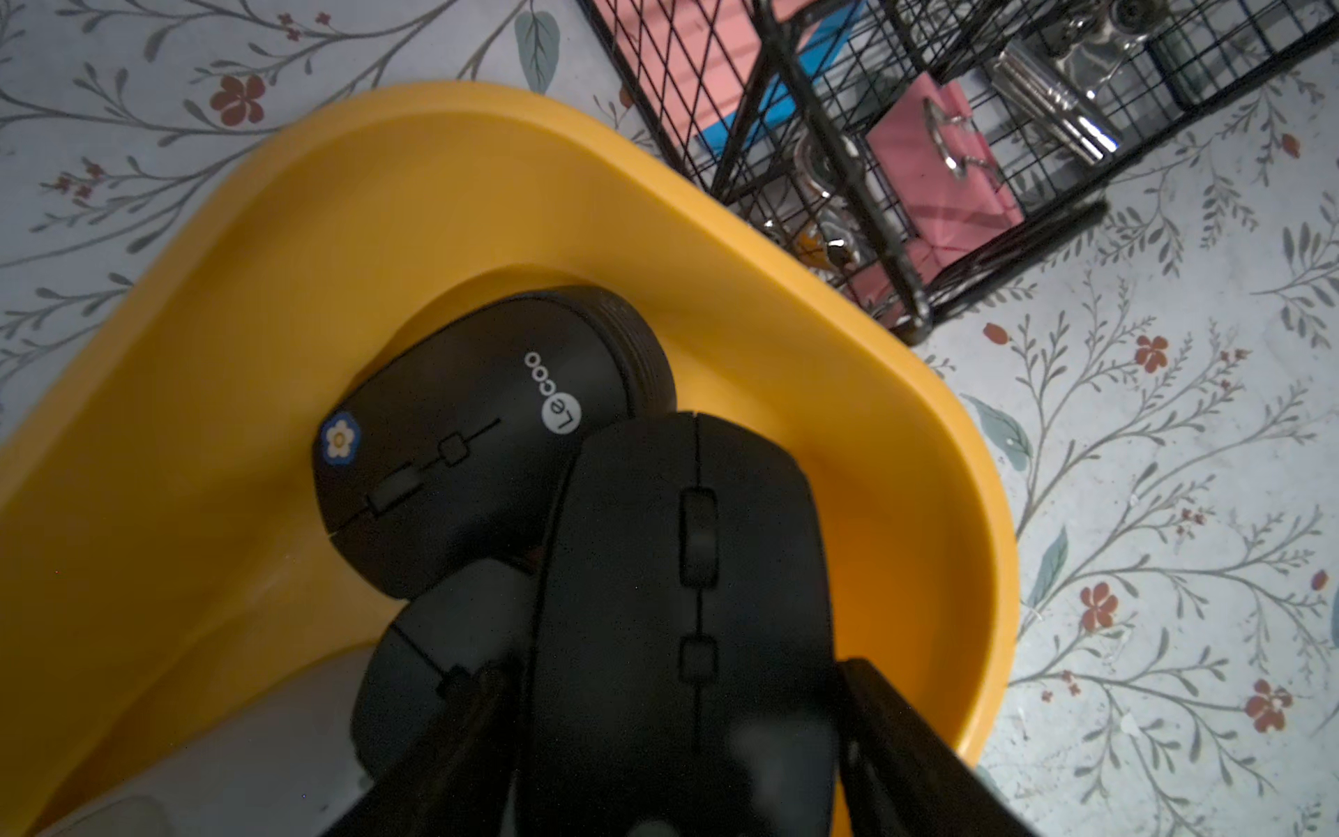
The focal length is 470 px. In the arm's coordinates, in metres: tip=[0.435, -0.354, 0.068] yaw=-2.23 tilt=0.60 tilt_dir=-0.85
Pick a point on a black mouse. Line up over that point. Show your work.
Black mouse: pixel (443, 451)
Where the gripper would land: (668, 683)
Offset right in the picture ≈ -0.051 m
Offset up in the picture ≈ 0.044 m
Picture right, in the arm's axes = (cos(yaw), sin(yaw)) = (cos(-2.23), sin(-2.23)) = (-0.612, -0.790)
Picture up, in the arm's axes = (-sin(yaw), cos(yaw)) = (0.790, -0.612)
Move = offset right × picture right + offset up × picture up = -0.051 × (-0.612, -0.790) + 0.044 × (0.790, -0.612) = (0.066, 0.013) m
New position = tip + move = (0.435, -0.354) + (0.066, 0.013) = (0.501, -0.341) m
Distance to move = √(0.066² + 0.013²) = 0.067 m
Lined up before moving (within 0.02 m)? 0.067 ≥ 0.02, so no
